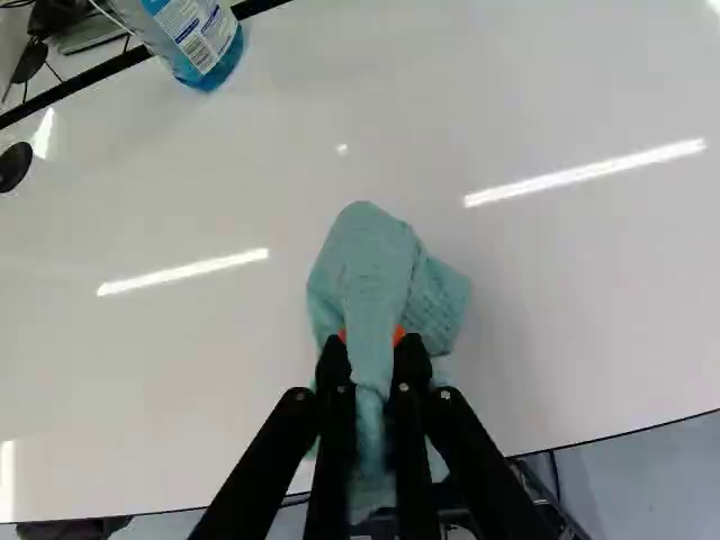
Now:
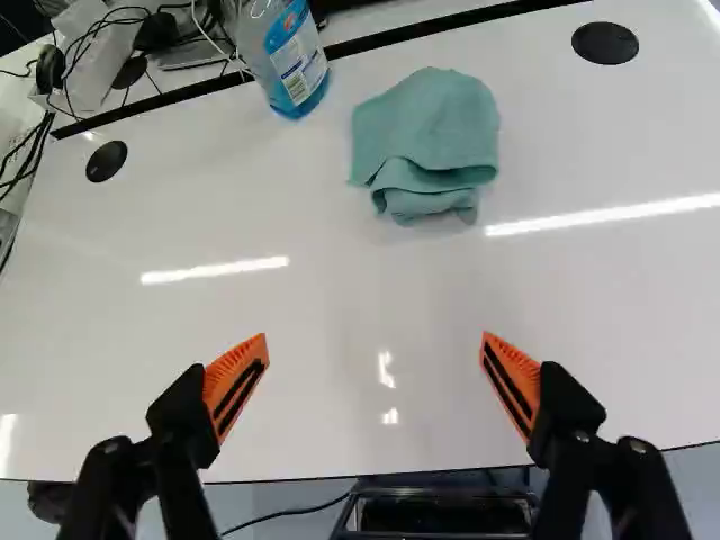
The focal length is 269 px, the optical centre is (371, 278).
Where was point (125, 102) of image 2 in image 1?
[26, 98]
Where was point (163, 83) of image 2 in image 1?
[64, 70]
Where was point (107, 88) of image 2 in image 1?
[7, 84]
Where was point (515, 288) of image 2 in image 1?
[465, 265]
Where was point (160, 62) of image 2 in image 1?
[59, 46]
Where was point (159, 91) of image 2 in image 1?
[60, 80]
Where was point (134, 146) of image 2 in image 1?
[37, 147]
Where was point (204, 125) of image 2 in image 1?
[108, 111]
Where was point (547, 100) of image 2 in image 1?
[491, 43]
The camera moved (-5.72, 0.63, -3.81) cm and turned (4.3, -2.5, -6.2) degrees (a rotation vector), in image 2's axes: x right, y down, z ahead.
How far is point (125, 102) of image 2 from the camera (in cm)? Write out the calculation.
Same point in image 1: (26, 98)
Lens distortion: too large to triangulate
Depth: about 50.8 cm
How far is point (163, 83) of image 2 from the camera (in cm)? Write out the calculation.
Same point in image 1: (64, 70)
Lens distortion: too large to triangulate
Depth: about 50.2 cm
